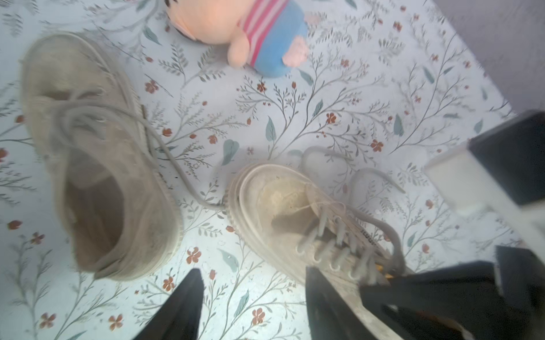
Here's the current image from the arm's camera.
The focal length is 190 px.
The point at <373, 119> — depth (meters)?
It's about 0.287 meters away.
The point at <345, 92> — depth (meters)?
It's about 0.285 meters away.
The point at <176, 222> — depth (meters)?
It's about 0.190 meters away.
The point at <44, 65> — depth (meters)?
It's about 0.163 meters away.
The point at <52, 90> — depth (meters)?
It's about 0.166 meters away.
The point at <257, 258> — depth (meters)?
It's about 0.221 meters away.
